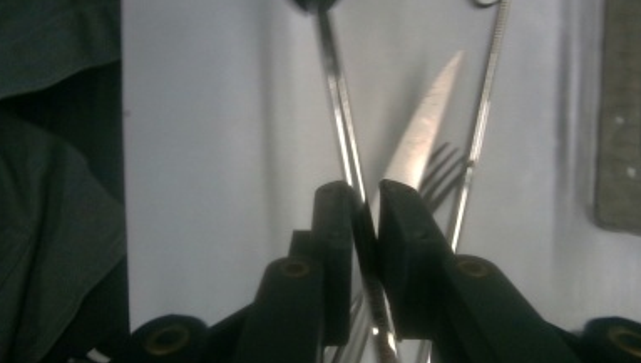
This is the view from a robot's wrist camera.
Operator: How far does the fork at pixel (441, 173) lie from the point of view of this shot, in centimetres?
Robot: 19.8 centimeters
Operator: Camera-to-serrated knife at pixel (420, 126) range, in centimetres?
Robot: 17.3 centimeters
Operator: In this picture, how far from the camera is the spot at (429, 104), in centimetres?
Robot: 17.2 centimeters
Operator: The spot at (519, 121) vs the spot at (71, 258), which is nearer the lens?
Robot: the spot at (519, 121)
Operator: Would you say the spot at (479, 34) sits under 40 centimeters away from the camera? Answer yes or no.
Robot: yes
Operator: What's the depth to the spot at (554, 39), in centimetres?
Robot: 20.0 centimeters
